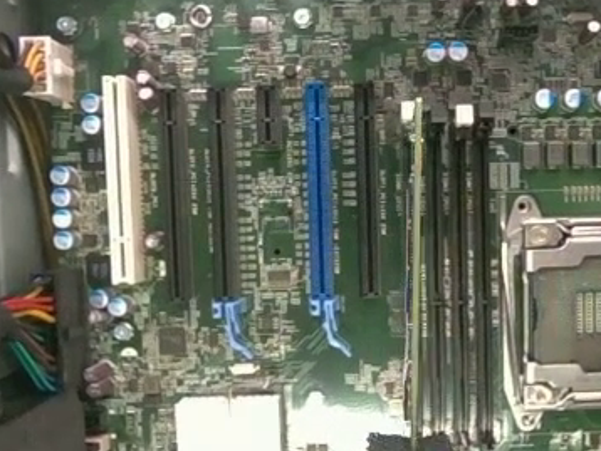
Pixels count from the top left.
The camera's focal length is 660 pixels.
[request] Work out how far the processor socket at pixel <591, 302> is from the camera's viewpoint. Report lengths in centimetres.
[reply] Roughly 27.1 centimetres.
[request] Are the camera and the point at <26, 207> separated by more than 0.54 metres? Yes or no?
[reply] No.
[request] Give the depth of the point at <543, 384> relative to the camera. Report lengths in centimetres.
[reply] Roughly 27.4 centimetres.
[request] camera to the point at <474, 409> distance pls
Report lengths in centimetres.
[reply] Roughly 27.9 centimetres.
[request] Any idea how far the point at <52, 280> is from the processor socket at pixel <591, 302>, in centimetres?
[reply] Roughly 22.4 centimetres.
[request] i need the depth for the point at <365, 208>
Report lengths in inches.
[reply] Roughly 11.0 inches.
